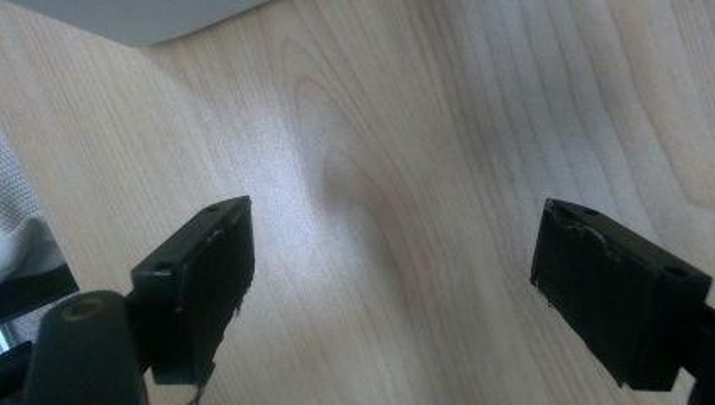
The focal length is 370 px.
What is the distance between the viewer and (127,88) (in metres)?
0.145

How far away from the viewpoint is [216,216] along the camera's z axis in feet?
0.272

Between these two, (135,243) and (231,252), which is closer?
(231,252)

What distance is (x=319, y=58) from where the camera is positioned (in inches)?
5.46

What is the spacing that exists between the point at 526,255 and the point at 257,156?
113 millimetres

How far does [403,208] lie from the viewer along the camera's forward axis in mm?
144

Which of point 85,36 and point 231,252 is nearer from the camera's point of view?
point 231,252

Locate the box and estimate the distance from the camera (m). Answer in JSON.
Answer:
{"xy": [144, 21], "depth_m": 0.116}

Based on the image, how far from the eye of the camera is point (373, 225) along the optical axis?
0.146 meters

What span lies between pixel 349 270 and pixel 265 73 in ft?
0.277

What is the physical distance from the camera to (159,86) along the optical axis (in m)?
0.144

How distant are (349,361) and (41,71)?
0.173 metres

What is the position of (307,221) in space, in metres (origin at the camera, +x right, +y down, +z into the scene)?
(-0.020, 0.008, 0.148)

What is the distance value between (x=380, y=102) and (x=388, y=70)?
0.012m

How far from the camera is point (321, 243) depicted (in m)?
0.148

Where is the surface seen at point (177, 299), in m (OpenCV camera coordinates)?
(-0.031, 0.017, 0.062)

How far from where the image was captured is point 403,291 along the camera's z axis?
149 mm

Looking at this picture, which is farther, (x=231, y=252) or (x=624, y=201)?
(x=624, y=201)
